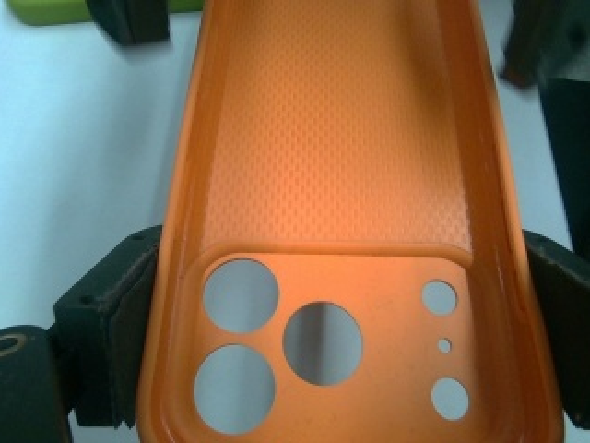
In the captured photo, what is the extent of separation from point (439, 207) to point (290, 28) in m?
0.068

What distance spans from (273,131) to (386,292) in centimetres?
4.6

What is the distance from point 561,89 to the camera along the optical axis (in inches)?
12.96

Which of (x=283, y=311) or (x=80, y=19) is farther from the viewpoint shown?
(x=80, y=19)

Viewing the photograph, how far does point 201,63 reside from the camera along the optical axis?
99 millimetres

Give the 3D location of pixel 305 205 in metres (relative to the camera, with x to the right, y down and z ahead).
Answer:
(0.002, -0.003, 0.089)

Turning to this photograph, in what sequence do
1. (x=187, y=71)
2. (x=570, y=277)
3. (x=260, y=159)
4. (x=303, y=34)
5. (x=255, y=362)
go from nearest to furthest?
(x=570, y=277) < (x=260, y=159) < (x=303, y=34) < (x=255, y=362) < (x=187, y=71)

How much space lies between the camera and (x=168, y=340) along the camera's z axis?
79 millimetres

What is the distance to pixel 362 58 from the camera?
11.0 cm

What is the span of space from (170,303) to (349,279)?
0.120ft

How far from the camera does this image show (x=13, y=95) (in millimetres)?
202

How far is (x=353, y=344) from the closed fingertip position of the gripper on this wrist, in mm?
67

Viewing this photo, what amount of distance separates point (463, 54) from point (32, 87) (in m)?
0.205

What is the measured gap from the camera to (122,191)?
0.604 ft

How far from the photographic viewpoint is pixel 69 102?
20.1cm

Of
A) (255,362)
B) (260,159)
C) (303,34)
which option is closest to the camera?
(260,159)

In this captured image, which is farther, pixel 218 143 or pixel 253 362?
pixel 253 362

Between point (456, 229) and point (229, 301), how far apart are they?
10.6 centimetres

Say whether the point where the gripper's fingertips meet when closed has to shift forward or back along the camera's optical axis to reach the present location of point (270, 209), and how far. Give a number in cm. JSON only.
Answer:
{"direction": "back", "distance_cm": 2.5}

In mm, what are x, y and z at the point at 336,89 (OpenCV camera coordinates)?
(11, -34, 103)

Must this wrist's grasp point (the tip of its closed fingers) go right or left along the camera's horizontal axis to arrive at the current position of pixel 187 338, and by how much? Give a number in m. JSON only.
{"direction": "left", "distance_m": 0.032}

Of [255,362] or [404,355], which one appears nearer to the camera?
[404,355]

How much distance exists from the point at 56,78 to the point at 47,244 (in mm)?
91

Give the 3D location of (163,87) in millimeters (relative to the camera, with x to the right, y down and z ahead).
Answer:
(-68, -69, 205)

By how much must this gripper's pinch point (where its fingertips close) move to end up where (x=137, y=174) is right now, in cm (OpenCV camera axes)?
(-8.4, -2.9, 7.4)

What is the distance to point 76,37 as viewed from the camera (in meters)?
0.216

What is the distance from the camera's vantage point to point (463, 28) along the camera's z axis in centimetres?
11.3
